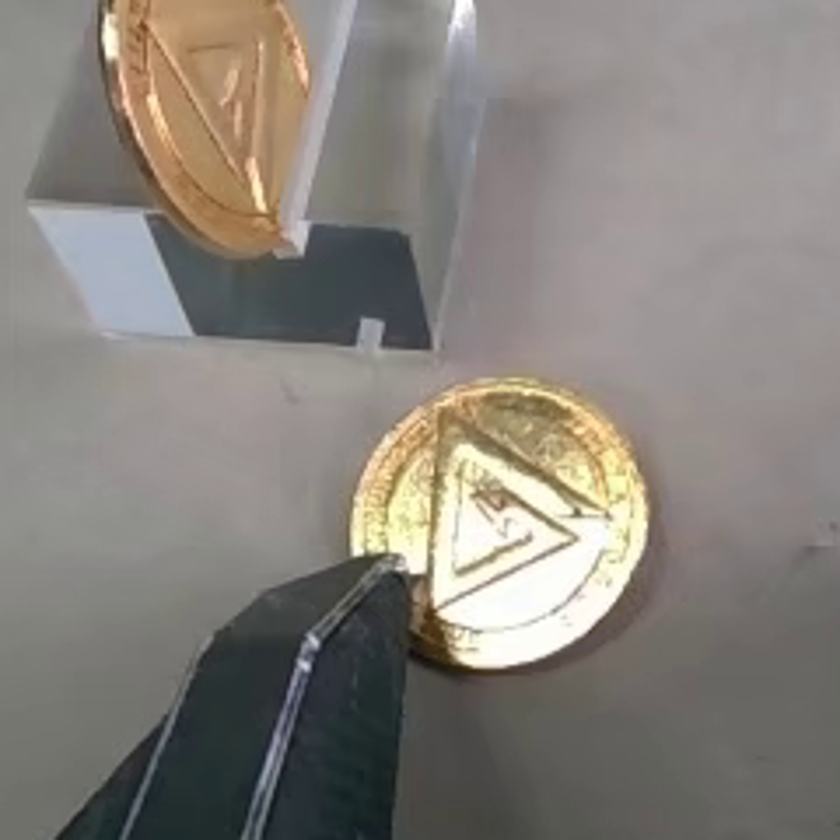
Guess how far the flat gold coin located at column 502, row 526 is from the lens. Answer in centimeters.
10.6cm
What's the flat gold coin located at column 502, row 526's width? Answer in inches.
0.8in
